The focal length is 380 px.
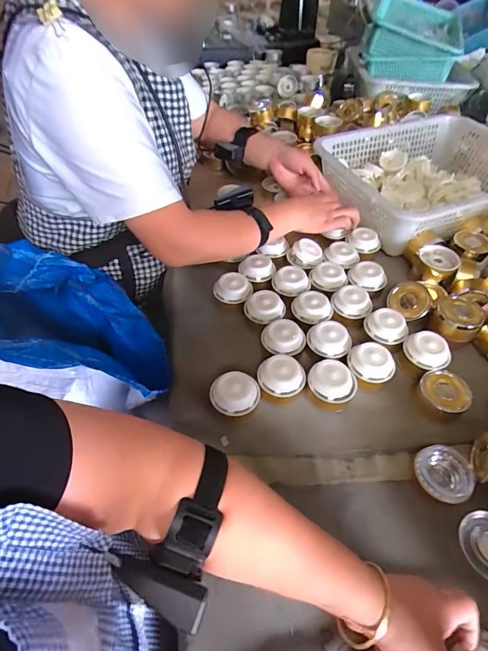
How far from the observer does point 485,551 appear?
15.97 inches

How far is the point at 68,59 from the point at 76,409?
44.1cm

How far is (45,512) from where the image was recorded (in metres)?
0.214

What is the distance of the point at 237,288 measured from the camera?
2.109ft

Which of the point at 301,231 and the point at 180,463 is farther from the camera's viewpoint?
the point at 301,231

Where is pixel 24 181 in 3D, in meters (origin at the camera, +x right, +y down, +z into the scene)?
(-0.353, -0.232, 0.606)

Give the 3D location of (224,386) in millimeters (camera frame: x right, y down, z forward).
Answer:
(-26, 82, 512)

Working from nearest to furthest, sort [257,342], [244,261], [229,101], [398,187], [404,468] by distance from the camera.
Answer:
[404,468]
[257,342]
[244,261]
[398,187]
[229,101]

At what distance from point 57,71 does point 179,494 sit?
1.636 ft

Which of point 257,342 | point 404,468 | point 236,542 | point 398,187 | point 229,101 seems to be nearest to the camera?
point 236,542

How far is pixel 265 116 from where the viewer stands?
104.6 centimetres

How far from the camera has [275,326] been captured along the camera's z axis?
58.5 cm

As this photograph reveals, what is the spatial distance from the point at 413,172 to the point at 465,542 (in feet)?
2.507

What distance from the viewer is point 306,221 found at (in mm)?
703

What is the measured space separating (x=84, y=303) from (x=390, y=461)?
53.5 centimetres

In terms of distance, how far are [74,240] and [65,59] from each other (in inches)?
10.96

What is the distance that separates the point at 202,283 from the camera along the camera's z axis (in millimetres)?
686

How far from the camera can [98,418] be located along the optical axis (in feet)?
0.949

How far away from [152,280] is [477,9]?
7.446 feet

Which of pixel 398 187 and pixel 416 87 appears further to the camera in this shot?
pixel 416 87

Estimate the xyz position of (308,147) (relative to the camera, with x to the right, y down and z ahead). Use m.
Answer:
(0.186, -0.510, 1.078)

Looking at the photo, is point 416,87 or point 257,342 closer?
point 257,342

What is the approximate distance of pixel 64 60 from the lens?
46.2 centimetres
